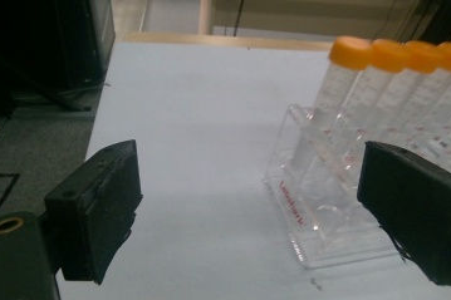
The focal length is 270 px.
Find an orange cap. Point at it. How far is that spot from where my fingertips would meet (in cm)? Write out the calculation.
Where the fingertips would meet: at (245, 155), depth ≈ 11.2 cm
Orange cap: at (349, 54), depth ≈ 14.0 cm
Forward = object depth - fingertip depth = 14.0 - 11.2 = 2.8 cm
Right of the fingertips ≈ 5.7 cm
Down from the fingertips ≈ -5.1 cm
Distance = √(forward² + right² + down²) = √(2.8² + 5.7² + (-5.1)²) = 8.1 cm
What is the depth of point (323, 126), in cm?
17.1
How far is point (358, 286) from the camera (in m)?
0.171
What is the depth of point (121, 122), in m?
0.261
